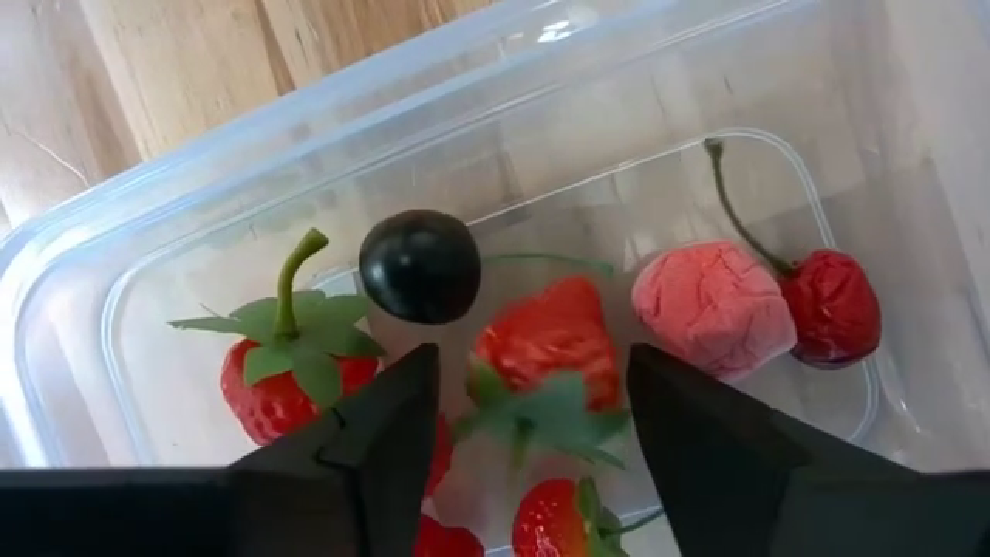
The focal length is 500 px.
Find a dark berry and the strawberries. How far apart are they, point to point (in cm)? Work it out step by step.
Dark berry: pixel (419, 266), depth ≈ 9.8 cm
Strawberries: pixel (545, 344), depth ≈ 9.9 cm
Gap in the image plane ≈ 2.9 cm
Depth gap = 9.9 − 9.8 = 0.1 cm
Total distance = √(gap in the image plane² + depth gap²) = √(2.9² + 0.1²) = 2.9 cm
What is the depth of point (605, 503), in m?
0.118
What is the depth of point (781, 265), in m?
0.112
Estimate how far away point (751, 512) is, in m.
0.065
